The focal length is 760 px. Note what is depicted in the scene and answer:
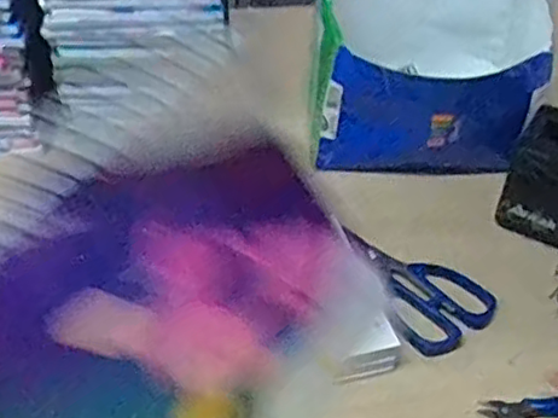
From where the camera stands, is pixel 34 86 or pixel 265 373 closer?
pixel 265 373

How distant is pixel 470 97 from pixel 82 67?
1.165 feet

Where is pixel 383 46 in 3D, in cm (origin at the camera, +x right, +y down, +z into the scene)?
(12.1, -18.6, 87.9)

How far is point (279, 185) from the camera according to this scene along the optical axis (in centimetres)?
25.3

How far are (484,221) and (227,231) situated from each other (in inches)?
19.75

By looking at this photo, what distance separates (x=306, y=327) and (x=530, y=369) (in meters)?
0.37

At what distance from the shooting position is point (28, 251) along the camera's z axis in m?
0.20

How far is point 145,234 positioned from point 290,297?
0.06 metres

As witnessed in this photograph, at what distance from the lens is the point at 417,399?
1.819 feet

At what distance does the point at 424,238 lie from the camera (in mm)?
679

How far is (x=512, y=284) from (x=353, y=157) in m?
0.19

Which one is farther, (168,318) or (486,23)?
(486,23)

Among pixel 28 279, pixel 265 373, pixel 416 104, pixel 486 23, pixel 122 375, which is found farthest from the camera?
pixel 486 23

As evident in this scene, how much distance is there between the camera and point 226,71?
729 mm

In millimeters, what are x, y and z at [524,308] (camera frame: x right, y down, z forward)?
(206, 83, 629)

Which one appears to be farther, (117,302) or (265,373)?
(265,373)

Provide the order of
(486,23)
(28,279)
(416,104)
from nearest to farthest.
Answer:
(28,279), (416,104), (486,23)

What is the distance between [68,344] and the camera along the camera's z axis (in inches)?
8.35

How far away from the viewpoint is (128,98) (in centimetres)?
73.1

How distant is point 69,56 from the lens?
70.8cm

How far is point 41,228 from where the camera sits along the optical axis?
0.653ft

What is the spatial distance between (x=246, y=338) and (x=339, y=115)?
47.6 cm

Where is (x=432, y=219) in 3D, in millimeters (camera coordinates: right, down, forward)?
(140, 10, 688)
